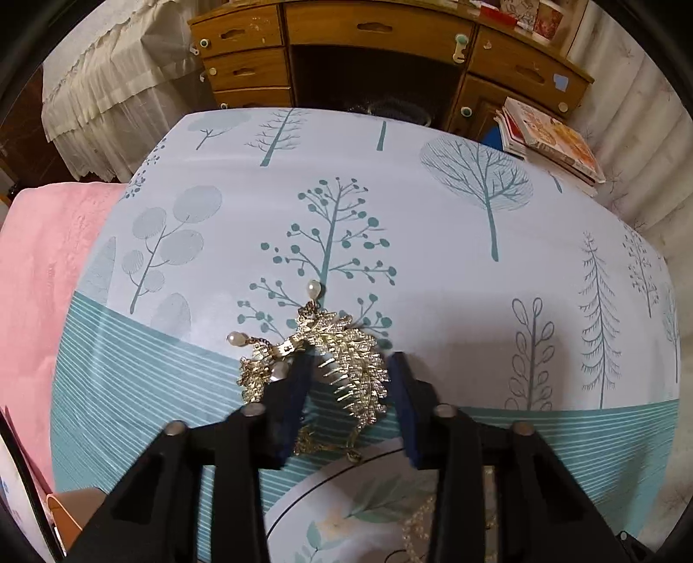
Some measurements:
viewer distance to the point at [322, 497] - 104 mm
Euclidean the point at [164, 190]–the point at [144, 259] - 63 mm
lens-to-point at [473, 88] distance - 490 mm
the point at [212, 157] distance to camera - 177 mm
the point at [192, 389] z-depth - 122 mm
